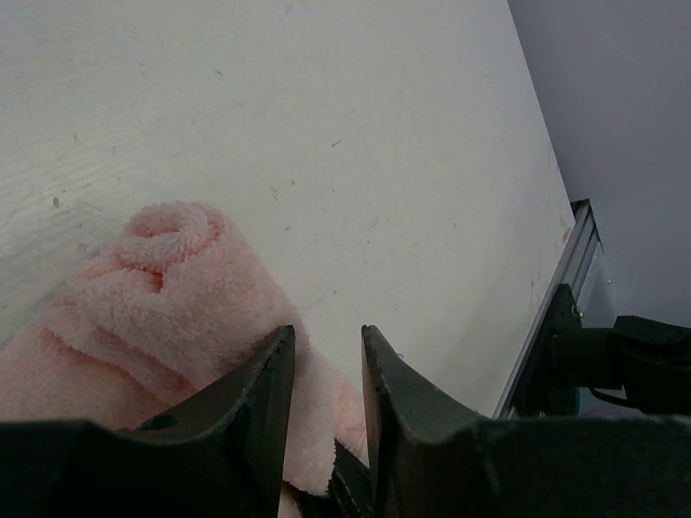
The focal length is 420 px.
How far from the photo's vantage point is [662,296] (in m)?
0.659

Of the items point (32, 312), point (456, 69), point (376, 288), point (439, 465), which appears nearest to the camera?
point (439, 465)

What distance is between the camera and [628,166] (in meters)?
0.583

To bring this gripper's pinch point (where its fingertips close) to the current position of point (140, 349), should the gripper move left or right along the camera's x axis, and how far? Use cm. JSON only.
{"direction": "left", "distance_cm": 5.8}

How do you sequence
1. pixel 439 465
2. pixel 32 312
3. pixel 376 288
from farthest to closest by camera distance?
pixel 376 288 > pixel 32 312 > pixel 439 465

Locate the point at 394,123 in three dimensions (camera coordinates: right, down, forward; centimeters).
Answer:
(3.1, -10.4, 31.5)

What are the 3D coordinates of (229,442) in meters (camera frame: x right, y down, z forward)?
(-0.018, 0.027, 0.062)

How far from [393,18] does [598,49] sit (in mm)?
353

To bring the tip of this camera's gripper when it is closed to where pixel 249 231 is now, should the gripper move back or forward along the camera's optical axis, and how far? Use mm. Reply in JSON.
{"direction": "forward", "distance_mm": 66}

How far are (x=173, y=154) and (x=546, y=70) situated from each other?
0.558m

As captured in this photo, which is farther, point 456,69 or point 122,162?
point 456,69

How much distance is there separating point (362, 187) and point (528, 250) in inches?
10.76

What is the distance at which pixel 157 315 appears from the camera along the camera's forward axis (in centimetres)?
12.3

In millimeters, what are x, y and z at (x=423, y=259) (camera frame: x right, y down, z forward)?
(54, -2, 322)

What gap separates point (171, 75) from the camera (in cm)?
19.2

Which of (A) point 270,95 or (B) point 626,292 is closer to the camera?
(A) point 270,95

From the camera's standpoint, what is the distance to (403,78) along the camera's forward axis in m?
0.328

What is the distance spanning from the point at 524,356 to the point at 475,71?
0.967 feet

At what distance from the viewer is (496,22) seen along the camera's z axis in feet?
1.559

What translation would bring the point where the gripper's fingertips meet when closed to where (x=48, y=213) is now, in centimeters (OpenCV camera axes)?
(-10.3, -4.3, 0.4)

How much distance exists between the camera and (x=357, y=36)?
294 mm

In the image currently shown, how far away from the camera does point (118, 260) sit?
13.1 centimetres

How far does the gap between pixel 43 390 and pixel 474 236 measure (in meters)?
0.334

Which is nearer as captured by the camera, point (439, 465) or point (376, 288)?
point (439, 465)

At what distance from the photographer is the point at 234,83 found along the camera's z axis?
0.217 m

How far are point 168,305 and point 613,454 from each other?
0.117m

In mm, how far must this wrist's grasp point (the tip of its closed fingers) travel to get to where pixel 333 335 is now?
100
